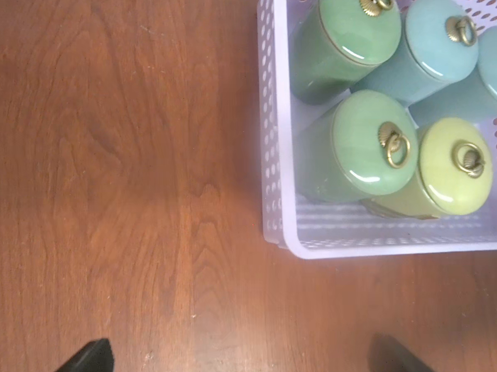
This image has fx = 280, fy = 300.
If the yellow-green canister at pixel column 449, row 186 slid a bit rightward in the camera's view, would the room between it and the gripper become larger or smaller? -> Larger
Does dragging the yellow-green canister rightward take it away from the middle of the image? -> Yes
